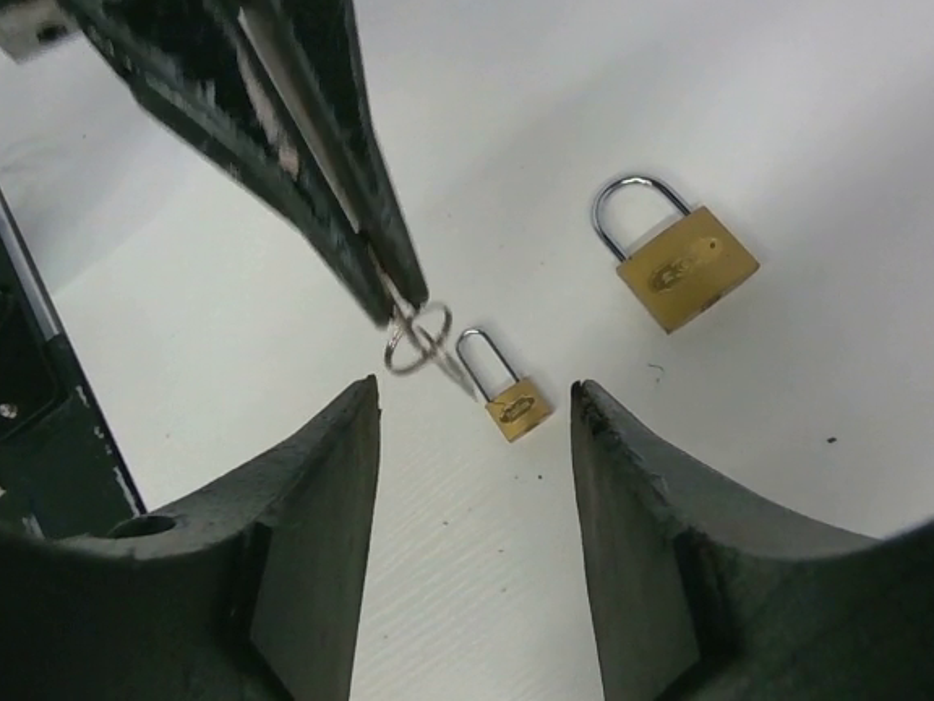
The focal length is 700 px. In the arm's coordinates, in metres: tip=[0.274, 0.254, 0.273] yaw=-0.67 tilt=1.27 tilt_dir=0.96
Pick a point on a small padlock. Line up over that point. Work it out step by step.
Small padlock: pixel (508, 395)
Where the gripper would land: (566, 513)
Gap right in the picture ≈ -0.031 m
Gap up in the picture ≈ 0.068 m
Picture right, in the arm's axes = (cos(yaw), sin(yaw)) = (cos(-0.67), sin(-0.67)) = (0.784, -0.621)
Picture up, in the arm's axes = (-sin(yaw), cos(yaw)) = (0.621, 0.784)
Move = gap right × picture right + gap up × picture up = -0.031 × (0.784, -0.621) + 0.068 × (0.621, 0.784) = (0.018, 0.073) m
Target = tip + move = (0.274, 0.254) + (0.018, 0.073) = (0.292, 0.327) m
Length of the move = √(0.018² + 0.073²) = 0.075 m
Lined up already (within 0.02 m)? 0.075 ≥ 0.02, so no
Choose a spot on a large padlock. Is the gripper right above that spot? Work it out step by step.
Large padlock: pixel (673, 260)
Where the gripper would land: (566, 513)
Gap right in the picture ≈ 0.070 m
Gap up in the picture ≈ 0.144 m
Picture right, in the arm's axes = (cos(yaw), sin(yaw)) = (cos(-0.67), sin(-0.67)) = (0.784, -0.621)
Picture up, in the arm's axes = (-sin(yaw), cos(yaw)) = (0.621, 0.784)
Move = gap right × picture right + gap up × picture up = 0.070 × (0.784, -0.621) + 0.144 × (0.621, 0.784) = (0.144, 0.069) m
Target = tip + move = (0.274, 0.254) + (0.144, 0.069) = (0.418, 0.323) m
Length of the move = √(0.144² + 0.069²) = 0.160 m
Lined up (within 0.02 m)? 0.160 ≥ 0.02, so no
